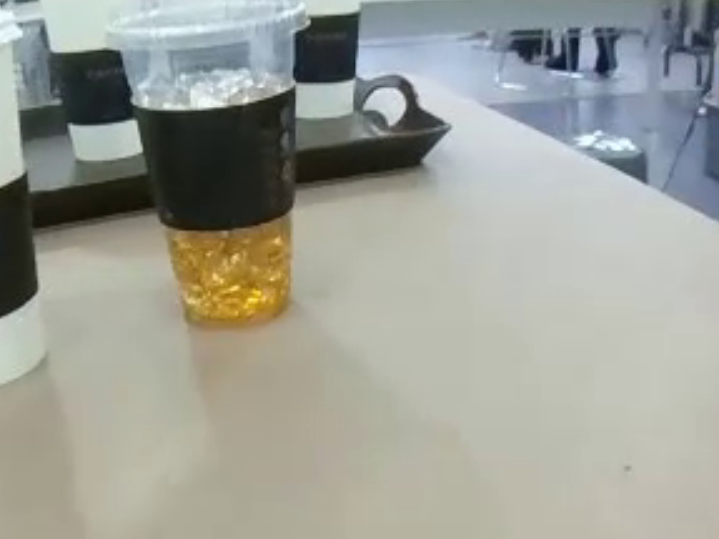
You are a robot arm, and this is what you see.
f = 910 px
> What's the 3D distance the spot at (154,43) to the spot at (214,8)? Tell me briefly.
Somewhere around 29 millimeters.
> What's the 3D distance the spot at (402,487) to the spot at (432,176)? Tell me briefly.
Somewhere around 362 millimeters.
> What's the 3D distance the spot at (246,41) to the spot at (417,502)? Tell me briefly.
Somewhere around 200 millimeters.
> What's the distance from my viewpoint to the spot at (154,43)? Tell me briefly.
367 millimeters.
> Which is closest to the camera between the spot at (432,176) and the spot at (417,502)? Answer in a sentence.
The spot at (417,502) is nearer.
> Distance of the spot at (402,487) from camera < 410 millimeters?
yes
> the depth at the spot at (214,8)? Tell me briefly.
Approximately 371 millimeters.
